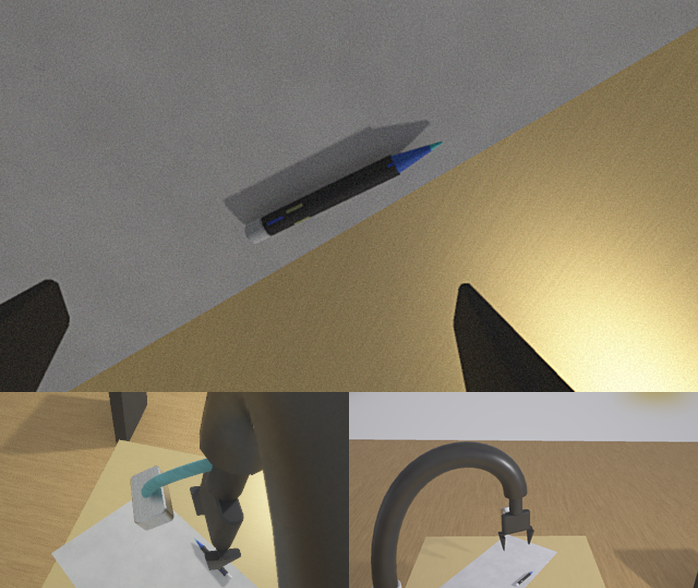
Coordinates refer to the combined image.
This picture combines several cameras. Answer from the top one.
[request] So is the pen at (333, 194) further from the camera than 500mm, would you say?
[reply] Nope.
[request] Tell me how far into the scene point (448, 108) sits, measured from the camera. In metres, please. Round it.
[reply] 0.21m.
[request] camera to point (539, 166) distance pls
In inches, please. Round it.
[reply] 9in.
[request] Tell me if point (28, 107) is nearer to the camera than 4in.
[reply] Nope.
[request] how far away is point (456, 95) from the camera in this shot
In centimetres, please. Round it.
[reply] 21cm.
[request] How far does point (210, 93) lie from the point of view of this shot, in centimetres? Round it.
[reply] 20cm.
